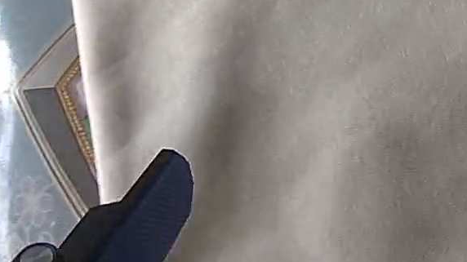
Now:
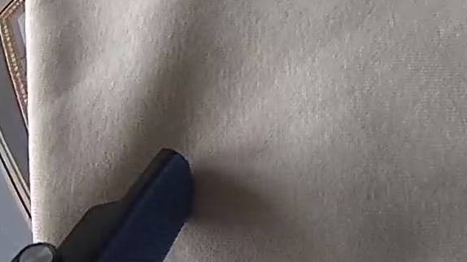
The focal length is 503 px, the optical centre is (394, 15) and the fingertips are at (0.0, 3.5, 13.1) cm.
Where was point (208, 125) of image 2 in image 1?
[254, 157]
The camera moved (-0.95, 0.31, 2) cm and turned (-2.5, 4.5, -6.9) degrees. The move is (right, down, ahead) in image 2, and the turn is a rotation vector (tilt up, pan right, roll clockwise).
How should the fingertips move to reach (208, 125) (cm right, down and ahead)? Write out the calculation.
Same point in image 1: (254, 157)
Lens distortion: too large to triangulate
Depth by eye ≈ 11.5 cm
Right of the camera ≈ -4.5 cm
Down from the camera ≈ 2.7 cm
Offset = (right, down, depth) - fingertips = (-4.5, 2.7, 11.5) - (0.0, 3.5, 13.1) = (-4.5, -0.8, -1.6) cm
Is that point where the fingertips would close? maybe
